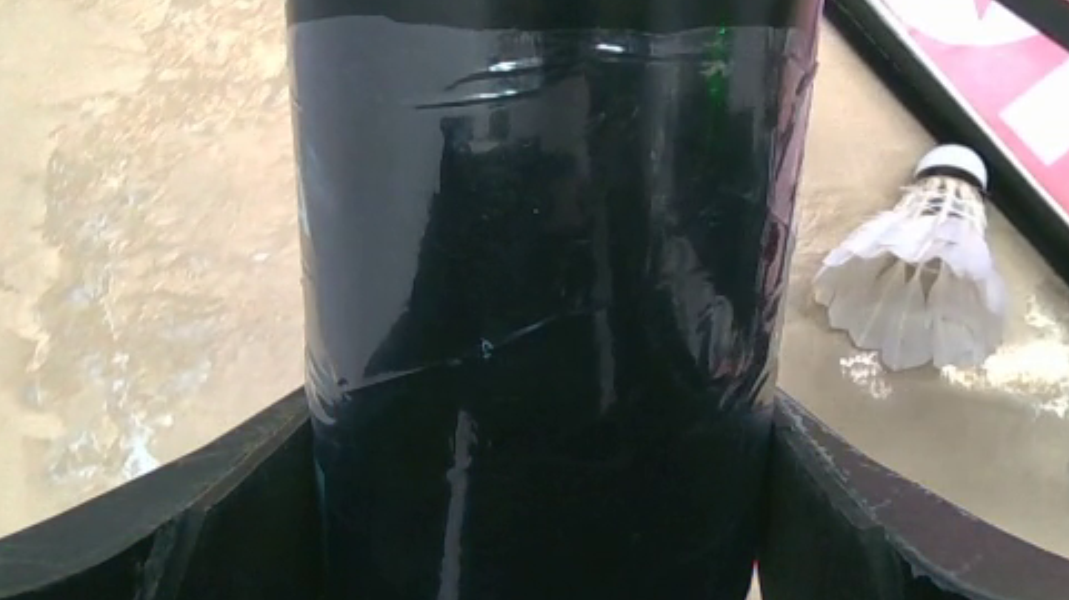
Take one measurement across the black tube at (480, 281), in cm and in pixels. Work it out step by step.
Physical span ≈ 5.6 cm
Edges: (307, 281), (783, 281)
Span in the image = 783 − 307 = 476 px
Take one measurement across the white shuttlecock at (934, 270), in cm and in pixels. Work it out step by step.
Physical span ≈ 5.5 cm
Edges: (879, 216), (1000, 334)
Span in the image = √((1000 − 879)² + (334 − 216)²) = 169 px
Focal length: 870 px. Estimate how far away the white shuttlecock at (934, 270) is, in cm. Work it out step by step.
Depth = focal length × physical span ÷ span in the image = 870 × 5.5 ÷ 169 = 28.3 cm
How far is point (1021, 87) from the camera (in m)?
0.334
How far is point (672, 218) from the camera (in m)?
0.089
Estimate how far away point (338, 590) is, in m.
0.111
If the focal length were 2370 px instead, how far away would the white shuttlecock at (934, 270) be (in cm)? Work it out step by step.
Depth = focal length × physical span ÷ span in the image = 2370 × 5.5 ÷ 169 = 77.1 cm
